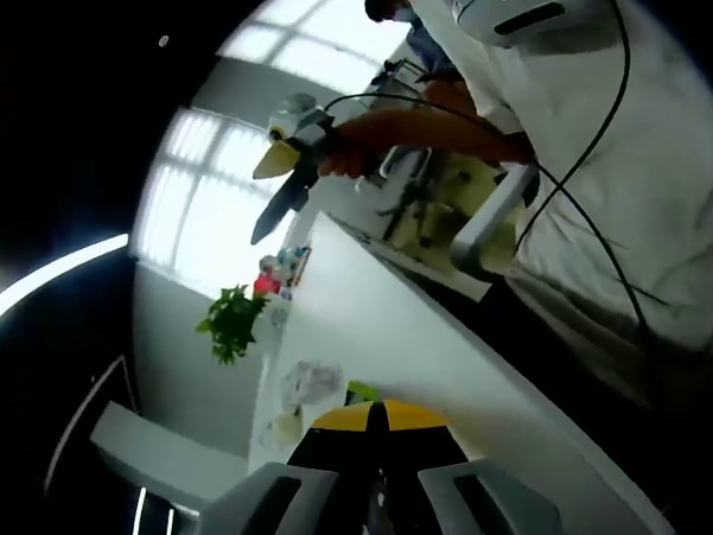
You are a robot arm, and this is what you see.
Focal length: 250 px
**Question:** Is the spot at pixel [284, 435] more remote from the camera than the spot at pixel [365, 71]?
A) Yes
B) No
**Answer:** B) No

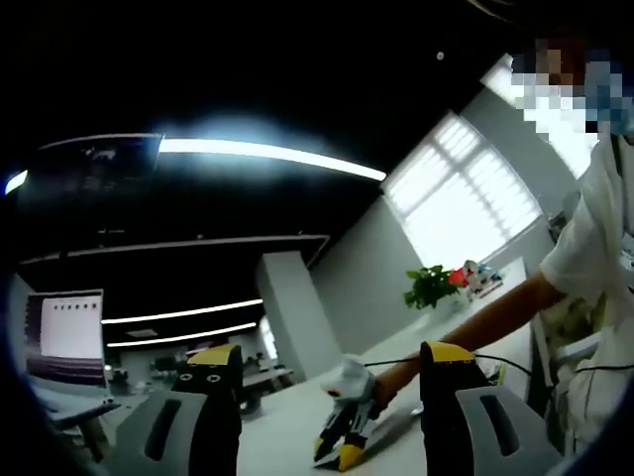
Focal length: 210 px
**Question:** Is the spot at pixel [435, 238] more remote from the camera than the spot at pixel [496, 262]?
A) No
B) Yes
**Answer:** B) Yes

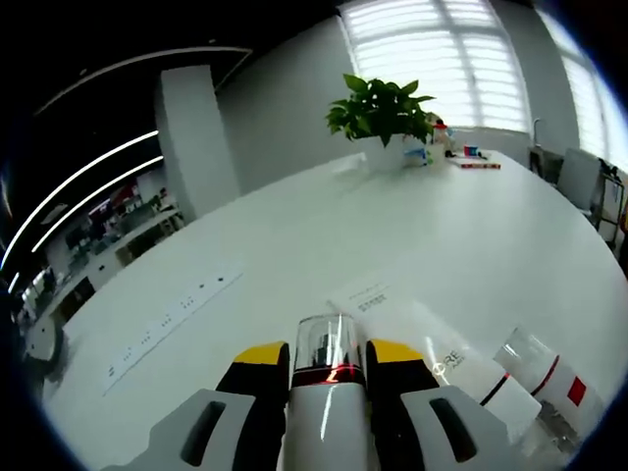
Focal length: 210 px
**Question:** Is the spot at pixel [348, 401] more remote from the camera than the spot at pixel [423, 89]?
A) Yes
B) No
**Answer:** B) No

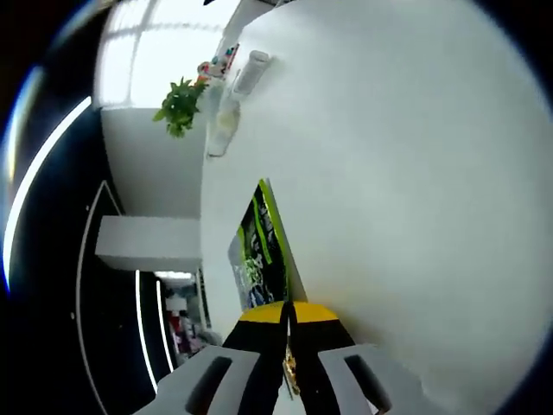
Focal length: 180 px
**Question:** Is the spot at pixel [333, 115] more remote from the camera than the spot at pixel [265, 141]?
A) Yes
B) No
**Answer:** B) No

